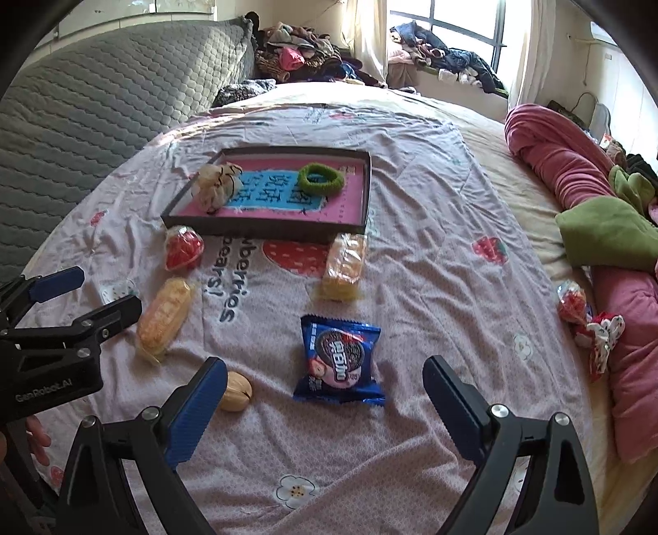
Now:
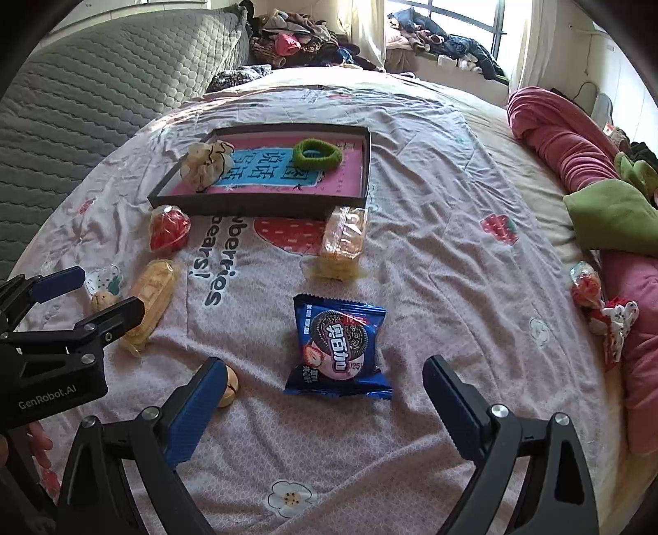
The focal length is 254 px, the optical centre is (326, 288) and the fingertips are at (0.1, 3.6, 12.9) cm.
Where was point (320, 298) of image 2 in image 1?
[323, 318]
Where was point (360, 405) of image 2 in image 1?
[357, 411]
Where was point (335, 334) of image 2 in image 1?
[336, 349]
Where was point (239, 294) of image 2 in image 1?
[251, 312]
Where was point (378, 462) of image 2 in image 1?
[372, 459]
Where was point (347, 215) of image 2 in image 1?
[348, 241]
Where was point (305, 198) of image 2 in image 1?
[309, 224]
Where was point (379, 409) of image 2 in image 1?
[374, 414]
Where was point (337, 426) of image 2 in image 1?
[337, 428]
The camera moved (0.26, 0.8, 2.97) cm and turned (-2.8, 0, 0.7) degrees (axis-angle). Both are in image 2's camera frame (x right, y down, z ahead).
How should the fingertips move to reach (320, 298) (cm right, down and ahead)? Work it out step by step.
Same point in image 1: (323, 318)
Lens distortion: small
With the camera's turn undone = (323, 318) rotated by (2.8, 0, -0.7) degrees = (323, 306)
Parallax in y = 306 - 298 = 8 px, too small to triangulate
Estimated depth ≈ 19.2 cm
Right of the camera = (x - centre x) · depth / focal length = (320 - 326) · 19.2 / 254 = -0.5 cm
Down from the camera = (y - centre y) · depth / focal length = (298 - 288) · 19.2 / 254 = 0.8 cm
Offset = (right, down, depth) - fingertips = (-0.5, 0.8, 19.2) - (0.1, 3.6, 12.9) = (-0.6, -2.8, 6.3) cm
Between the fingers? no
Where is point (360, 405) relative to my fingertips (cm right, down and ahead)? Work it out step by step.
Same point in image 1: (357, 411)
Lens distortion: too large to triangulate
Estimated depth ≈ 16.2 cm
Right of the camera ≈ 2.3 cm
Down from the camera ≈ 8.2 cm
Offset = (right, down, depth) - fingertips = (2.3, 8.2, 16.2) - (0.1, 3.6, 12.9) = (2.2, 4.6, 3.3) cm
Between the fingers? no
